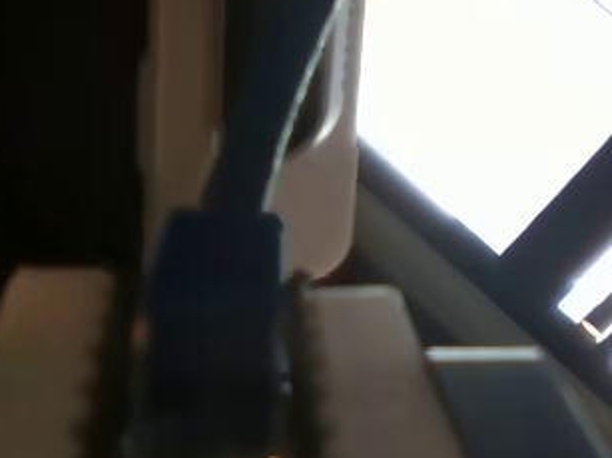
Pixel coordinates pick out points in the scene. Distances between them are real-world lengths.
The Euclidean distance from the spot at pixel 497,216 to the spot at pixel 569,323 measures 304 mm.
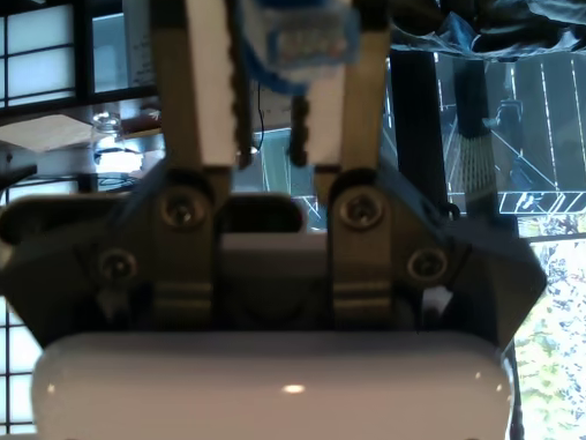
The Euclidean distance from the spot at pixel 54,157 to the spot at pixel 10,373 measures 856 mm.
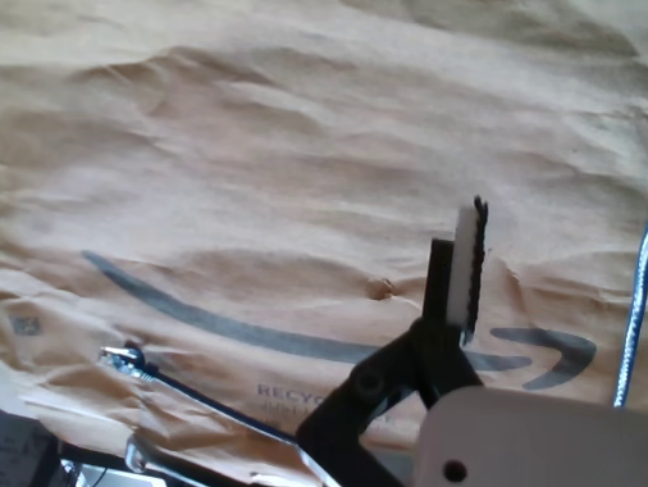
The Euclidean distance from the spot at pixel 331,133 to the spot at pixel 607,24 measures 108 mm.
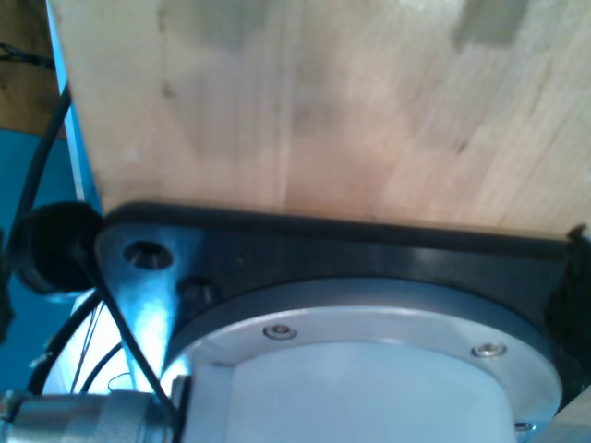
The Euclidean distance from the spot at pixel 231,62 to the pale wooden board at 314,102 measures 18 mm.
